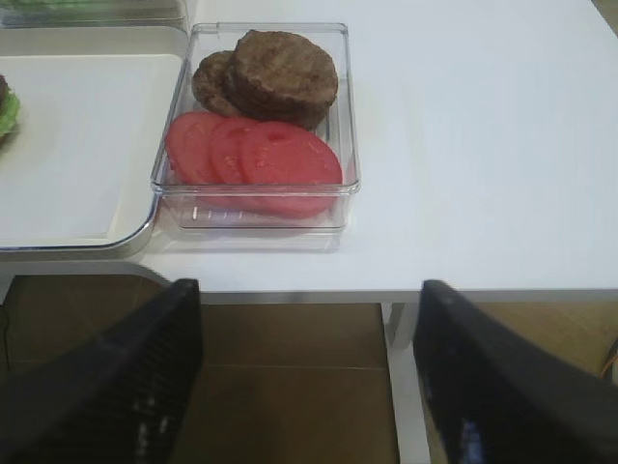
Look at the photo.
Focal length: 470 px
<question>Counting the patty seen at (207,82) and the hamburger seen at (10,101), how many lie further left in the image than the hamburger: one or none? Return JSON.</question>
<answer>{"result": "none"}</answer>
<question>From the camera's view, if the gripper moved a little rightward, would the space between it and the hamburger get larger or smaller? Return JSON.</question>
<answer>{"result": "larger"}</answer>
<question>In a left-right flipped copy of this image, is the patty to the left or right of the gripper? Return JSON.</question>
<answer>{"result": "right"}</answer>
